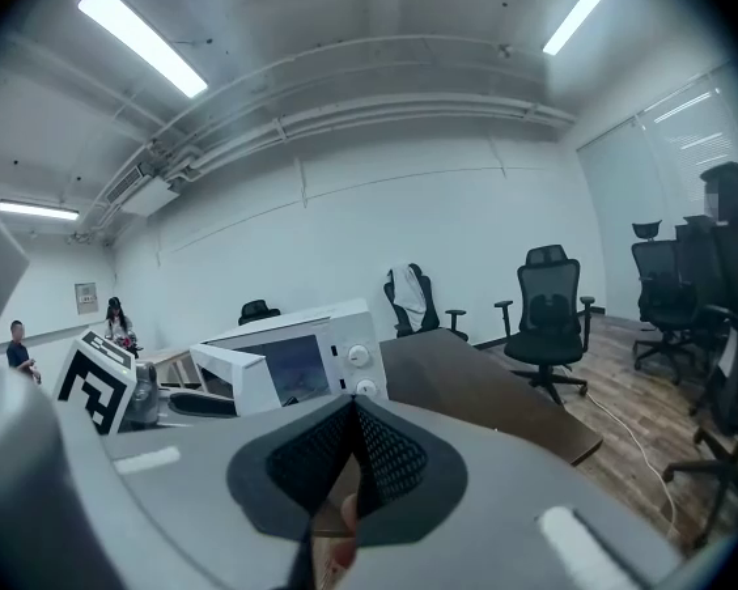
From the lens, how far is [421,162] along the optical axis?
6.696ft

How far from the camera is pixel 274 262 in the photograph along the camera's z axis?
83.58 inches

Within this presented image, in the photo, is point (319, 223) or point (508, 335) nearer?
point (508, 335)

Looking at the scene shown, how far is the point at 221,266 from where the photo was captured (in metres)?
2.13

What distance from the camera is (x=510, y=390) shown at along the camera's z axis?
1.268ft

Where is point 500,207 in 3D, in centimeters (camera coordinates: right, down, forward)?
(156.8, -104.3, 204.0)

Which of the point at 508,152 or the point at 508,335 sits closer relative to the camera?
the point at 508,335

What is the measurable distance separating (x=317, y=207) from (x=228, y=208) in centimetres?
123.5

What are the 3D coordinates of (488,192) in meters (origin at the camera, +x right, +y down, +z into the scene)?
(1.426, -1.210, 2.037)

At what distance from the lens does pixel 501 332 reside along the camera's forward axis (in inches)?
83.95

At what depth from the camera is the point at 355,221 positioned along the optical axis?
2086 millimetres

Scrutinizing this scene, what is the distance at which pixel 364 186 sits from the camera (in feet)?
6.78

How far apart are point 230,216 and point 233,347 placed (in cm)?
251.6

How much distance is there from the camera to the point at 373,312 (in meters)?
2.12

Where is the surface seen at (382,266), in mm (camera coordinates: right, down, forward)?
(147, -308, 2101)

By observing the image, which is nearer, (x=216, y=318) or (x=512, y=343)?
(x=512, y=343)

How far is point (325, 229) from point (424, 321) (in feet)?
4.71

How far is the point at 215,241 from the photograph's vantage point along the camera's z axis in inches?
83.59

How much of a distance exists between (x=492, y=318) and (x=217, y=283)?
340.6cm

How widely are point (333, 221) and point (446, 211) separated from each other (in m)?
1.27

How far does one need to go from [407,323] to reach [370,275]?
2.085 ft
